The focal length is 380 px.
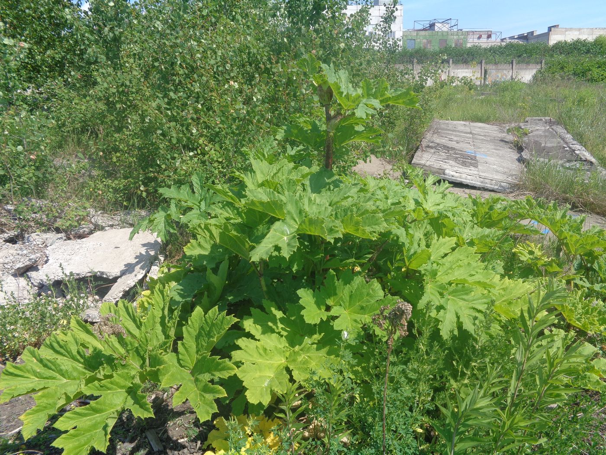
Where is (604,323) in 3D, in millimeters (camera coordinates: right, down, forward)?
(1708, 541, 2148)

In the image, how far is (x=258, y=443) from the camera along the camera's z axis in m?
1.69

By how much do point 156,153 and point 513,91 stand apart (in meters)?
15.3

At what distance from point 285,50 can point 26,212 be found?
11.3 ft

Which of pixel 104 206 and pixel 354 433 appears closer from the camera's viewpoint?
pixel 354 433

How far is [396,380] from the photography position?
1665mm

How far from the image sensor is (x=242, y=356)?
1734mm

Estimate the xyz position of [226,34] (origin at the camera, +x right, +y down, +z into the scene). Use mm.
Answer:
(-866, -2182, 4301)

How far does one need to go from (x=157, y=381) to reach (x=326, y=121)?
5.15 ft

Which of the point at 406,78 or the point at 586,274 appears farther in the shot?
the point at 406,78

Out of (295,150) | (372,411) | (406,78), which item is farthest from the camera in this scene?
(406,78)

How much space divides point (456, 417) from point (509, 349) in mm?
687

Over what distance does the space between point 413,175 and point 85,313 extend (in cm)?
293

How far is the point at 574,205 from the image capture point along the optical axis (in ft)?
17.3

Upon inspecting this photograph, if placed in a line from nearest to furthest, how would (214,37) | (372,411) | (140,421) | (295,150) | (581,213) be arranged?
(372,411)
(140,421)
(295,150)
(214,37)
(581,213)

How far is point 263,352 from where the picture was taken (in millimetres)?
1786

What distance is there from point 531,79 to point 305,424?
24.4 m

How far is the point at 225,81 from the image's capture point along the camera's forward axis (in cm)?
416

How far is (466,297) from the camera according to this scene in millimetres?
1823

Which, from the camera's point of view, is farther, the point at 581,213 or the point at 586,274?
the point at 581,213

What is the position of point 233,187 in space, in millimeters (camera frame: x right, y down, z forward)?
(-456, -263, 2486)

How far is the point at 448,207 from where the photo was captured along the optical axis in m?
2.28

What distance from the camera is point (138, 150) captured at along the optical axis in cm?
441
